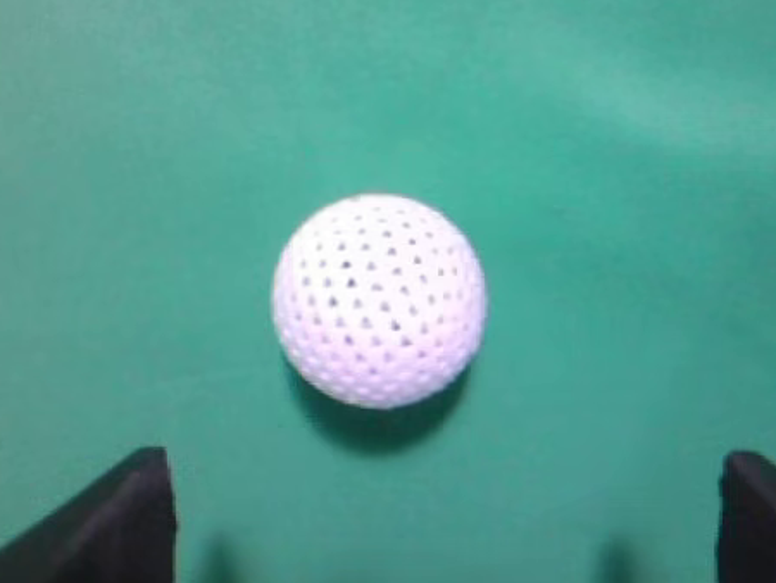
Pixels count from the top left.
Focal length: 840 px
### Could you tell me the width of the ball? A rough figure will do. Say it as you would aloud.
Four centimetres

